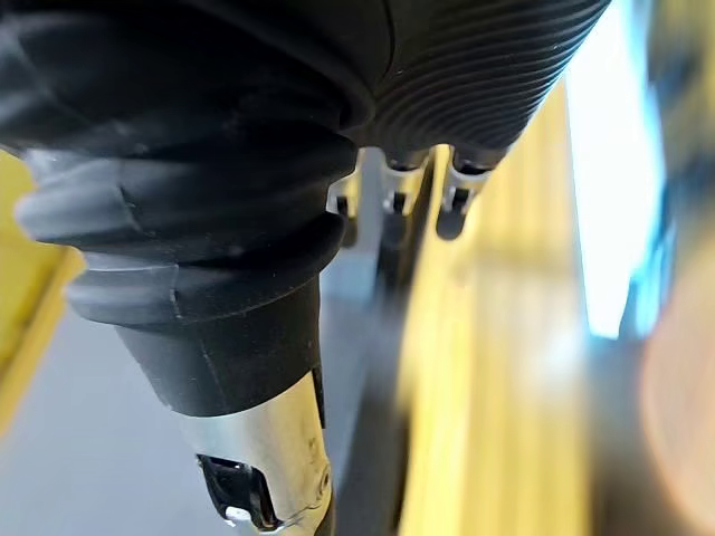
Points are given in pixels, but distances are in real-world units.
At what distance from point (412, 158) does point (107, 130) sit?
116 mm

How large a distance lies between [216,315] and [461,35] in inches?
2.92

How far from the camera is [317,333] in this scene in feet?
0.307

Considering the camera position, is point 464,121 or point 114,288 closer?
point 114,288

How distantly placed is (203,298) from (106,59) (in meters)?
0.037

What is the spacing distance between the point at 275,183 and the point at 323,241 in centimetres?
1.9

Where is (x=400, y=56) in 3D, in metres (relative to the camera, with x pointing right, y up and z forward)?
(0.010, 0.045, 0.068)

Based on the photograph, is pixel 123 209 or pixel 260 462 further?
pixel 260 462

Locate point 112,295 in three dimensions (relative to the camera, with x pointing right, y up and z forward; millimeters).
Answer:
(-44, -2, 63)

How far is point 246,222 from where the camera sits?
0.197 ft

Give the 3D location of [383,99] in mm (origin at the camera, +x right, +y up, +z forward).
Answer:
(9, 45, 83)

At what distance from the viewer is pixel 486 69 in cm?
7.8

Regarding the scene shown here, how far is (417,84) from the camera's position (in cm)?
7.9

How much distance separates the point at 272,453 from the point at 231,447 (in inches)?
0.46

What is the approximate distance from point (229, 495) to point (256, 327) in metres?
0.060

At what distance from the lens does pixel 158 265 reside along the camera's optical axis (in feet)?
0.207

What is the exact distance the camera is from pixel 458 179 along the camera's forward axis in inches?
5.95

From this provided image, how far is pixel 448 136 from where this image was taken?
0.105 meters

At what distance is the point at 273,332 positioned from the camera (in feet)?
0.262

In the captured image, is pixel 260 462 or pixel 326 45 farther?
pixel 260 462

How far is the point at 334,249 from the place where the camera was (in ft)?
0.257
